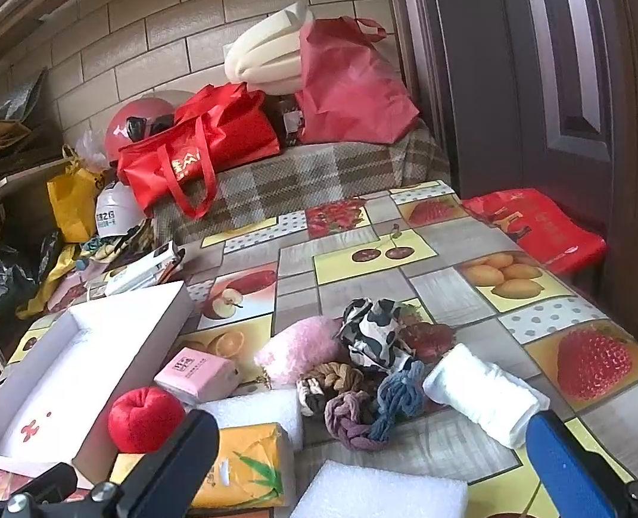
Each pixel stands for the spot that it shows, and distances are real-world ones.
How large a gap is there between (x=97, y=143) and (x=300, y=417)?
109.7 centimetres

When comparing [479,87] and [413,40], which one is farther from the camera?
[413,40]

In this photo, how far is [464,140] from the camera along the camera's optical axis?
78.7 cm

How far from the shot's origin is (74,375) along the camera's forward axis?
386mm

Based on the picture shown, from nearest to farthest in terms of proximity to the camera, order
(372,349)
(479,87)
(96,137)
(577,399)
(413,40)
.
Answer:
(577,399) → (372,349) → (479,87) → (413,40) → (96,137)

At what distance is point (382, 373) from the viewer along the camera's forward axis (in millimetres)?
279

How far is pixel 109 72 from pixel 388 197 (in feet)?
3.58

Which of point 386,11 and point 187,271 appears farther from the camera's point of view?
point 386,11

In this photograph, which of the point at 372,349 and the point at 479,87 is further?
the point at 479,87

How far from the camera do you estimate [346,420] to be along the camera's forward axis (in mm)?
221

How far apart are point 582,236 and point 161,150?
0.95 metres

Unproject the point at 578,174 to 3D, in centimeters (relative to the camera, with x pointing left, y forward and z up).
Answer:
(-50.7, 59.0, 19.0)

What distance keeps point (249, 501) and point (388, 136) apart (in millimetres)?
740

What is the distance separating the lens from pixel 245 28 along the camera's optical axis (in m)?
1.00

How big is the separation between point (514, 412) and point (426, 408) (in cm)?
7.2

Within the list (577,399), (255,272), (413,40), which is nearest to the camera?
(577,399)

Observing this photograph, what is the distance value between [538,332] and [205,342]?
344 mm

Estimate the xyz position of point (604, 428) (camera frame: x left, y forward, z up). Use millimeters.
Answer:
(-184, 166, -106)

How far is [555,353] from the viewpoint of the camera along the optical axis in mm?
242

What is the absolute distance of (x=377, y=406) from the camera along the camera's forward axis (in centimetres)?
22.6

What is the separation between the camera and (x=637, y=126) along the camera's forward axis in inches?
11.64

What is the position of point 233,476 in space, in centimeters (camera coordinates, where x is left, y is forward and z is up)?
(5.5, 18.6, -12.6)

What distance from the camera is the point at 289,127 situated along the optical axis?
97.3 centimetres
